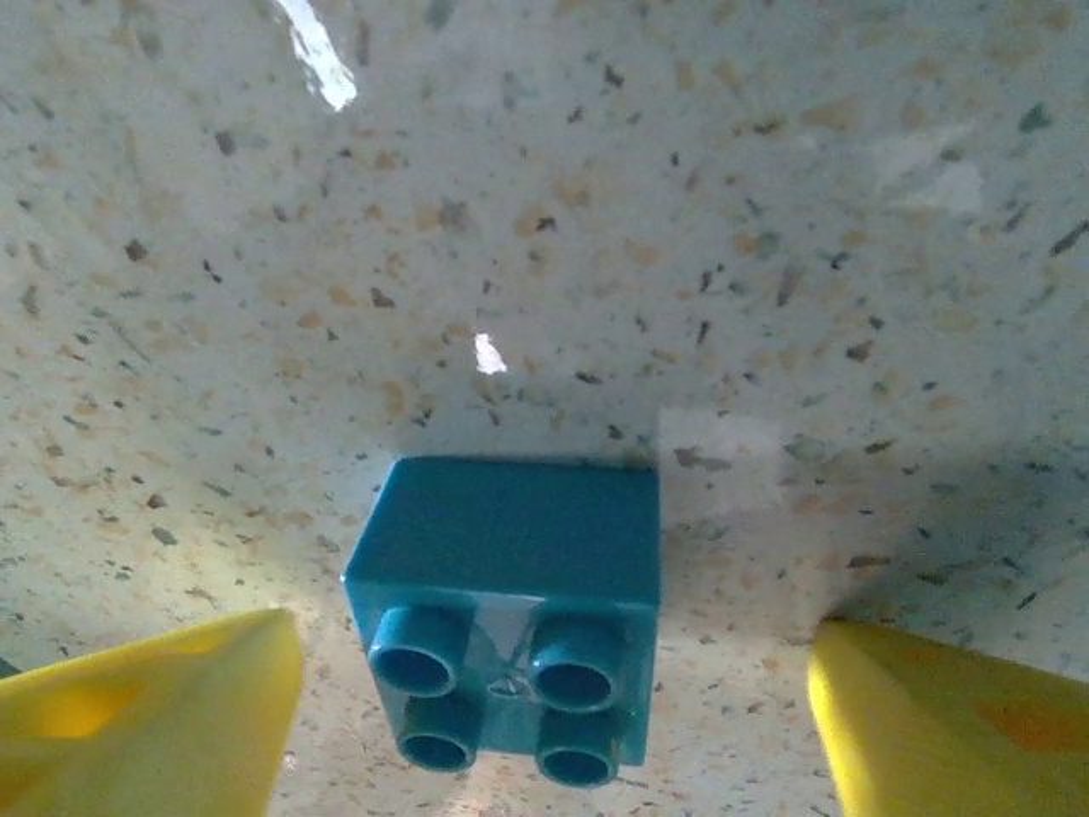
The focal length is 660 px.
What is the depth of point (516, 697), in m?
0.073
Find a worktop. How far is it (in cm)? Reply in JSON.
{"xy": [681, 206], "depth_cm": 5.9}
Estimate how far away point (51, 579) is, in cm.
10.7
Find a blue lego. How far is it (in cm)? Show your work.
Pixel: (511, 598)
Endpoints: (348, 606), (655, 630)
Apparent size = sqrt((655 - 348)^2 + (630 - 606)^2) = 308 px
True size: about 3.1 cm
Distance from the camera = focal length * true size / apparent size = 660 * 3.1 / 308 = 6.6 cm
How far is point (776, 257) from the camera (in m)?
0.061
